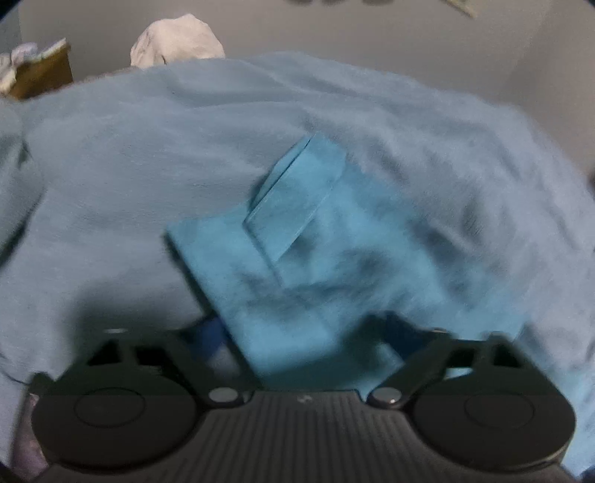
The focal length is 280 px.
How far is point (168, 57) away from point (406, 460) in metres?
1.21

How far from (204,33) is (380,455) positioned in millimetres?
1313

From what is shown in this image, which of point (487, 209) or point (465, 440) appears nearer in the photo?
point (465, 440)

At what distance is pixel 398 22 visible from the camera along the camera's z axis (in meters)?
1.09

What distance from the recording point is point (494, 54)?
119.6 cm

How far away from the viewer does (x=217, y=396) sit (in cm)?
6.0

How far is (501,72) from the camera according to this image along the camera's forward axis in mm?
1296

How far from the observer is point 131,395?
54 millimetres

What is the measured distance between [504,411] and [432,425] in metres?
0.02

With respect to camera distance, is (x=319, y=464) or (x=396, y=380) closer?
(x=319, y=464)

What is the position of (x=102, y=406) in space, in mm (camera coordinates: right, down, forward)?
(-48, 37, 47)

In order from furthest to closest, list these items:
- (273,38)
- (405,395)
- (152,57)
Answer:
(273,38) → (152,57) → (405,395)

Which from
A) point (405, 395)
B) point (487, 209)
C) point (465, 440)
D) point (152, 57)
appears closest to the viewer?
point (465, 440)

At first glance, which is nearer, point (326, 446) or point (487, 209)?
point (326, 446)

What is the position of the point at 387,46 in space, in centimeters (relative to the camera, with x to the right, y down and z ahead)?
(49.0, -118.4, 122.6)

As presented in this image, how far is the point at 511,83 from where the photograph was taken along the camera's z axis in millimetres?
1347

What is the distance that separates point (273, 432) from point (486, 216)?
0.33 meters

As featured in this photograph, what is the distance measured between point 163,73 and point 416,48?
1623 millimetres

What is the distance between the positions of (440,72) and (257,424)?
2.00 metres

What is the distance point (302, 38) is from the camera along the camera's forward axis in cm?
114.0

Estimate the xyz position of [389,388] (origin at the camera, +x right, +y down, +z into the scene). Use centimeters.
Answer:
(2.3, 3.4, 6.4)

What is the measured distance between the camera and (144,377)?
6.2cm

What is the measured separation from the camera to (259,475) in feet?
0.13
